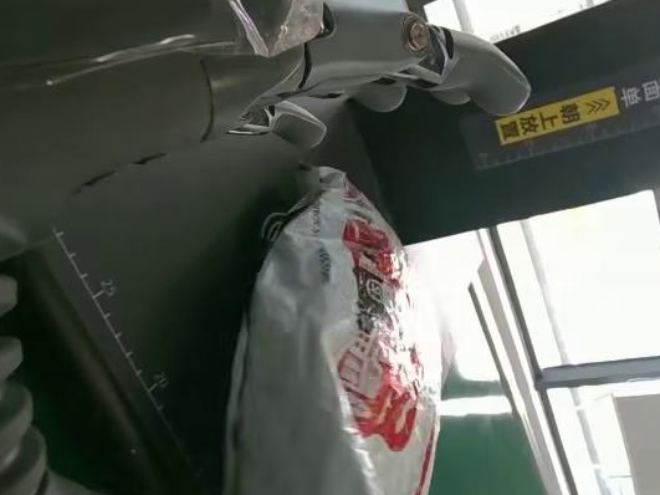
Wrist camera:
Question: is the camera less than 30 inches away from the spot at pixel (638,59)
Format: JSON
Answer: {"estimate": true}

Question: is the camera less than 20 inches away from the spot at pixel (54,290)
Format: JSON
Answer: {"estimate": true}

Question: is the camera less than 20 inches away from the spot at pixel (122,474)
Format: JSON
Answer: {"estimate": true}

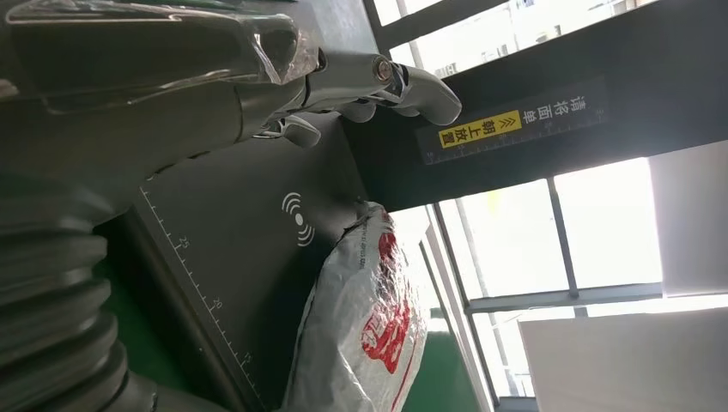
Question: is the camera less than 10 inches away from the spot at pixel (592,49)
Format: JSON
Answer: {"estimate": false}

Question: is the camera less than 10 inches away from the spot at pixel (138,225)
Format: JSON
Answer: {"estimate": true}

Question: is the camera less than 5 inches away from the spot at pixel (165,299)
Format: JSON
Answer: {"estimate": false}

